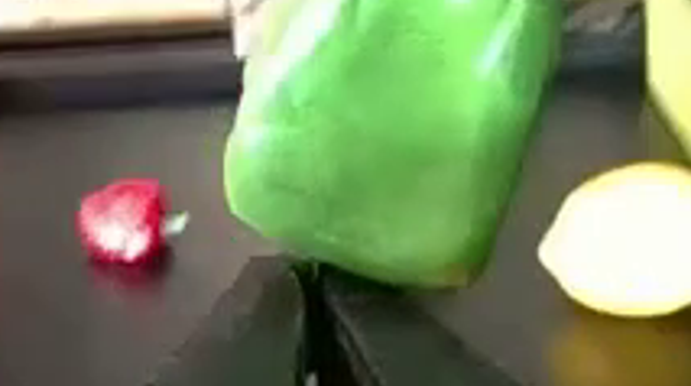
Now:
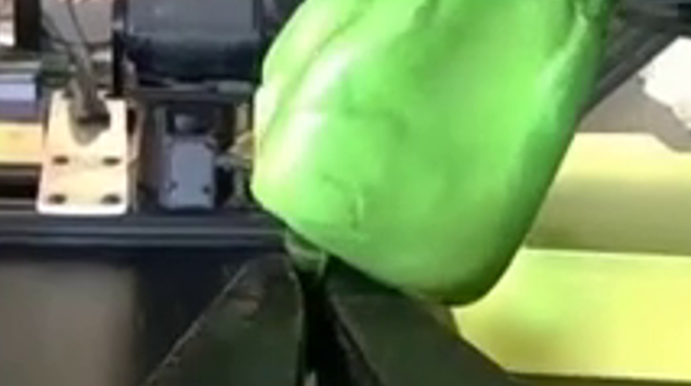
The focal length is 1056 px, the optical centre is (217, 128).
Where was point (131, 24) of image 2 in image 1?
out of view
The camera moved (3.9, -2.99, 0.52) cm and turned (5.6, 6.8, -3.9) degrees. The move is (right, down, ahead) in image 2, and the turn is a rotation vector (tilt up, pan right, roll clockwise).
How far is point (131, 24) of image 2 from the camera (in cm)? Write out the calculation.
In image 1: out of view, so can't triangulate
Depth ≈ 53.6 cm
